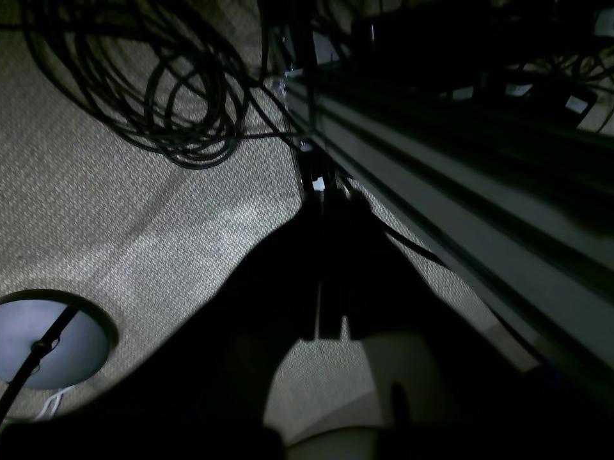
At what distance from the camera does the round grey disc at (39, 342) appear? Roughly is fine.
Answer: Roughly 61 centimetres.
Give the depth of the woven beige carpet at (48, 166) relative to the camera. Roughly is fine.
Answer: 51 centimetres from the camera.
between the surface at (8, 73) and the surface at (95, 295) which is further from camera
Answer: I'd go with the surface at (95, 295).
